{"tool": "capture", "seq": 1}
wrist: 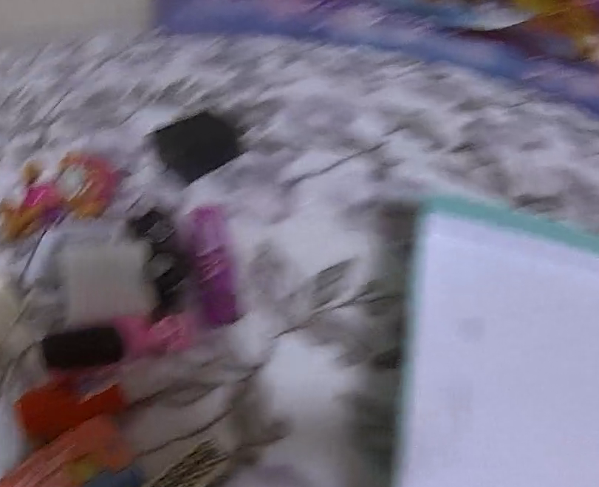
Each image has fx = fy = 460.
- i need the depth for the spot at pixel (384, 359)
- 20.4 centimeters
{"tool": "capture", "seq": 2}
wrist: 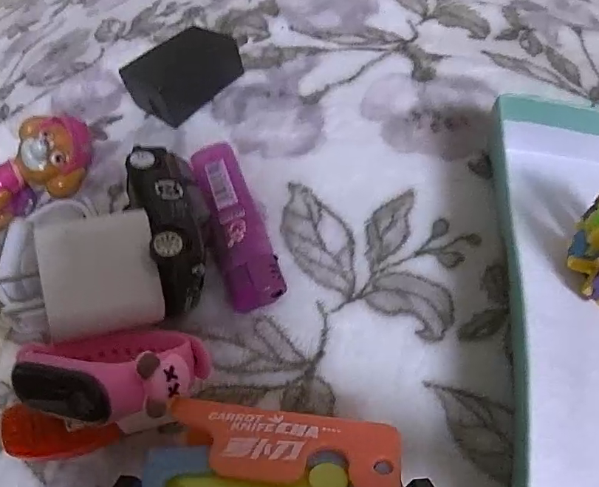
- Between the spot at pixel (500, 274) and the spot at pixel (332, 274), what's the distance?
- 6.4 centimeters
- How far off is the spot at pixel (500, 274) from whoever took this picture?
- 16.0 centimeters
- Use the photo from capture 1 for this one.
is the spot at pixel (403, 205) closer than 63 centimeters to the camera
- Yep
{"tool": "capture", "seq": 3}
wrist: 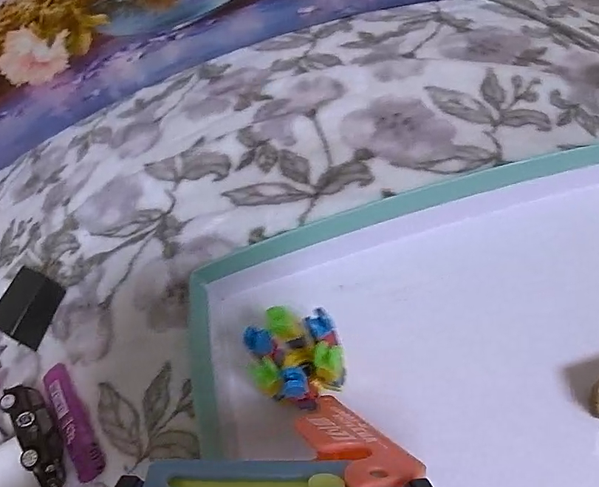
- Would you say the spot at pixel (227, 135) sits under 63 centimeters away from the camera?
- Yep
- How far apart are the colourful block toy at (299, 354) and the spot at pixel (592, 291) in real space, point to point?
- 14.8 centimeters
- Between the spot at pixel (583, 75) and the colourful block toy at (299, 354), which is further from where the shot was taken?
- The spot at pixel (583, 75)
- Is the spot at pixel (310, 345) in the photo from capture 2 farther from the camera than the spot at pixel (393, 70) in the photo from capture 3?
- Nope
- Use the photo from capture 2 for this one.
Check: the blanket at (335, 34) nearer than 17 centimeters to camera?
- Nope
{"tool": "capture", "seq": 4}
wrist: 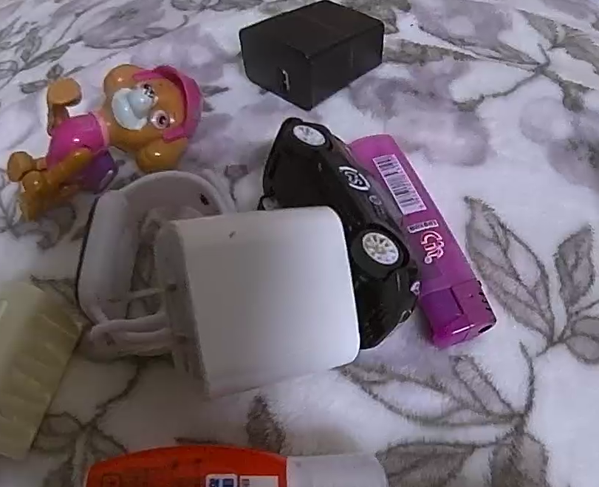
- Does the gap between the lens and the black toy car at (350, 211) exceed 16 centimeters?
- Nope
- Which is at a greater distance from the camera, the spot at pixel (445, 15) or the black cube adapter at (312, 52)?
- The spot at pixel (445, 15)
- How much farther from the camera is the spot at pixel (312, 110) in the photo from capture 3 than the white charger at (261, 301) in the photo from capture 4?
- 21.8 centimeters
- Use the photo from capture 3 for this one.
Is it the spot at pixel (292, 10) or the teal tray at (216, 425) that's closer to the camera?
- The teal tray at (216, 425)
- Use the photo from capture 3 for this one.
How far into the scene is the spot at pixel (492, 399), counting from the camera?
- 17.7 centimeters
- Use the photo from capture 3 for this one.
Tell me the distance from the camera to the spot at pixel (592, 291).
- 19.0 centimeters
